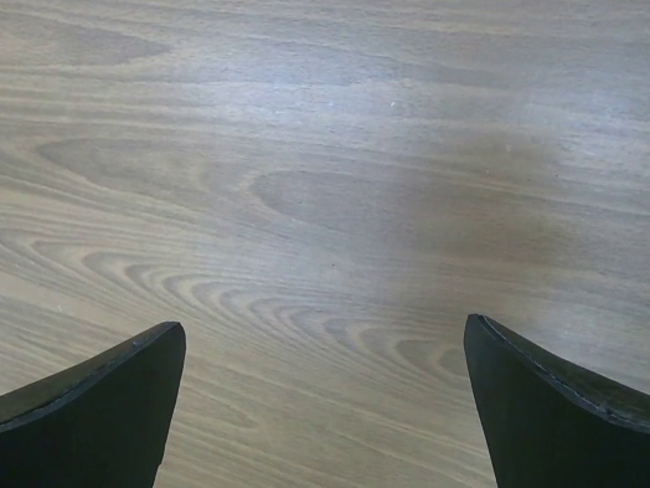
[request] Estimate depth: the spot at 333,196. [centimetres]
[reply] about 25.5 cm
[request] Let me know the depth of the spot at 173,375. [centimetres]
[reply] about 13.8 cm
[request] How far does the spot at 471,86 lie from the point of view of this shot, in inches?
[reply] about 8.7 in
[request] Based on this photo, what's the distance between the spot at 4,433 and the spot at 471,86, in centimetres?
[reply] about 21.3 cm
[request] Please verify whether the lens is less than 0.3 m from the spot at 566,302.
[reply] yes
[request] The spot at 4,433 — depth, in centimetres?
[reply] about 7.1 cm
